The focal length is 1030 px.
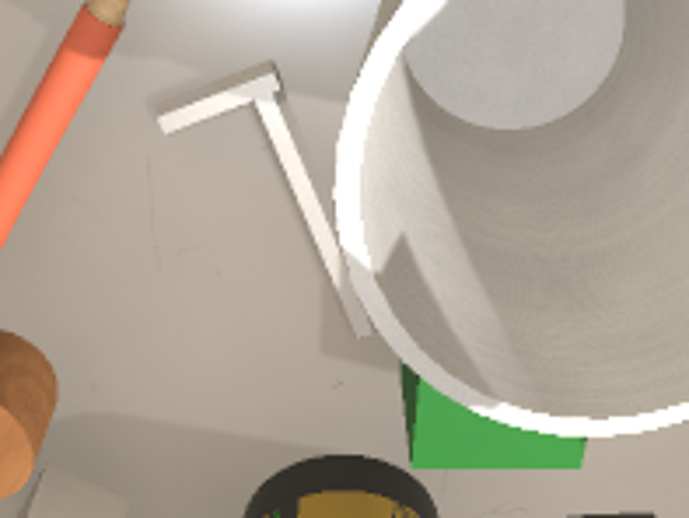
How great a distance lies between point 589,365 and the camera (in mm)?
155

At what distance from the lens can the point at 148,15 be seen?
210 millimetres

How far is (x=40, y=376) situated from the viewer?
0.792 ft

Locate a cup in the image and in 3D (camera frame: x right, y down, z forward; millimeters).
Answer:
[610,155], at (53, -20, 199)

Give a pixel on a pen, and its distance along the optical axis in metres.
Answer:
(47, 120), 0.210 metres

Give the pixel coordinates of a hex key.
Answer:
(288,159)

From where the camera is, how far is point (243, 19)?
0.211 metres

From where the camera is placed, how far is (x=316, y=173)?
223 millimetres
